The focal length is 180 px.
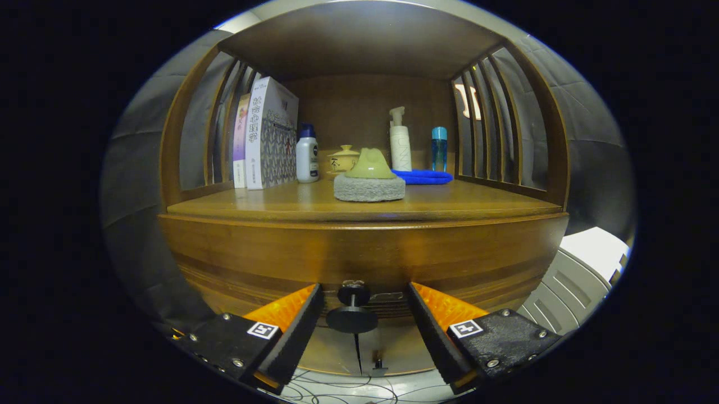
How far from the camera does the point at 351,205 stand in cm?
16.1

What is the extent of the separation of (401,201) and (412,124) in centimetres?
37.3

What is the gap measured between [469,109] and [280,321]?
52.5 centimetres

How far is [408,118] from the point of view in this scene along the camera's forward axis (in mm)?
428

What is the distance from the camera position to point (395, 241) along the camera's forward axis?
0.438 ft

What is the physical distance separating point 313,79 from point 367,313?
2.016ft

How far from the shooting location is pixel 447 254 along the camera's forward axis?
137 mm

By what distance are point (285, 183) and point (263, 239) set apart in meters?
0.243

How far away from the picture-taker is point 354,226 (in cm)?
13.3

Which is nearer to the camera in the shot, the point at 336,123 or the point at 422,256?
the point at 422,256

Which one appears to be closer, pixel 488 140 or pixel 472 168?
pixel 488 140

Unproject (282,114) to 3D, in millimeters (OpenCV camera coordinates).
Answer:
(-170, -226, 307)

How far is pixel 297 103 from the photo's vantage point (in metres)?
0.373

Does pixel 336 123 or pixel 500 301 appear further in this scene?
pixel 336 123

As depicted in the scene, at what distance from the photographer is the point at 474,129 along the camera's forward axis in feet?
1.083

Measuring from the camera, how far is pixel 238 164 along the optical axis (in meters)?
0.297

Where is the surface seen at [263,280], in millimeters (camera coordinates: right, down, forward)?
(-95, 77, 142)

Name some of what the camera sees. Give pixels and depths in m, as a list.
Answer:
- sponge [369,176]: 0.172 m
- drawer knob [352,315]: 0.105 m
